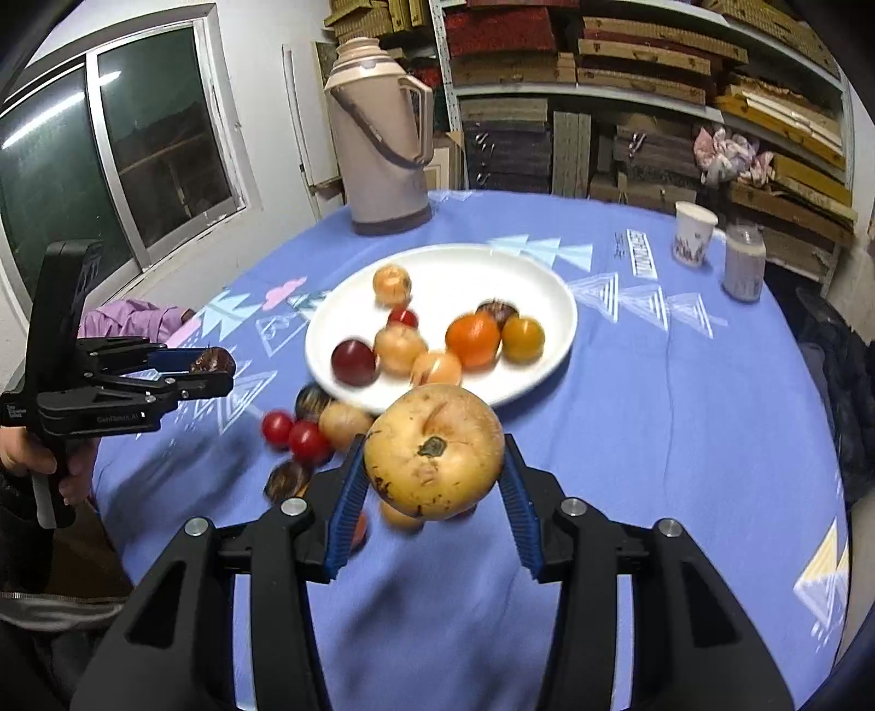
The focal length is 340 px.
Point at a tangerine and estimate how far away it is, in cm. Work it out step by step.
Location: (472, 337)
Edges: (463, 315), (484, 366)
Span in pixels = √((484 - 463)² + (366 - 315)²) = 55 px
Physical span ≈ 4.4 cm
Depth = focal length · physical span / span in pixels = 340 · 4.4 / 55 = 27.2 cm
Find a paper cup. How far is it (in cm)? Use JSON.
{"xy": [697, 223], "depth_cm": 33.4}
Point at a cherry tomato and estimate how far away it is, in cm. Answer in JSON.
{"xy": [308, 443], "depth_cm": 22.7}
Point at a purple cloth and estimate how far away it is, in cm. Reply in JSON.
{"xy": [147, 322], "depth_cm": 68.6}
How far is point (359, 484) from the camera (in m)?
0.099
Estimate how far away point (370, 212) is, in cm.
55.5
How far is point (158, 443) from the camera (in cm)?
26.8
